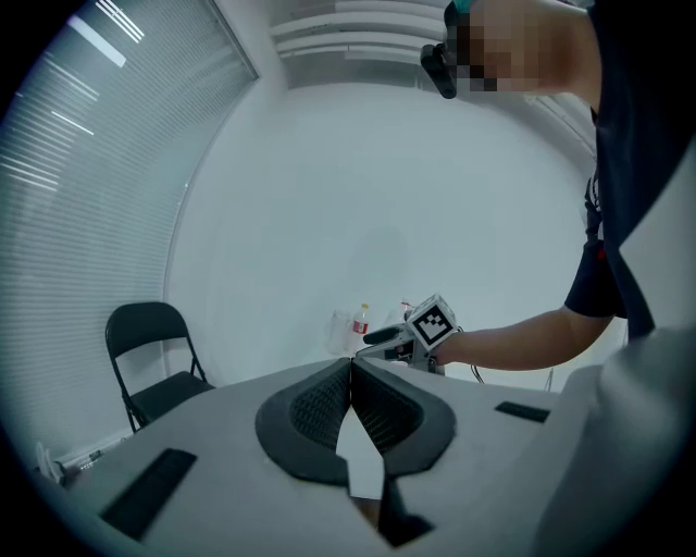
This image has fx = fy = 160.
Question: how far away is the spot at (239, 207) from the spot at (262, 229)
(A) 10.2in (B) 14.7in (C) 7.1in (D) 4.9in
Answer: A

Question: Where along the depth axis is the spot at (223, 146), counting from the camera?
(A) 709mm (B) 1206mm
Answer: A

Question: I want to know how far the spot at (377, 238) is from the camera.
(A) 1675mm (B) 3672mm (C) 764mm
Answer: C

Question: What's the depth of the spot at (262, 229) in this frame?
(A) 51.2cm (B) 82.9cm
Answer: B

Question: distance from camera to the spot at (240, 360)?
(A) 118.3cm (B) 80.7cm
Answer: B

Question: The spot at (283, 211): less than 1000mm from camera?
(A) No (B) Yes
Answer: B

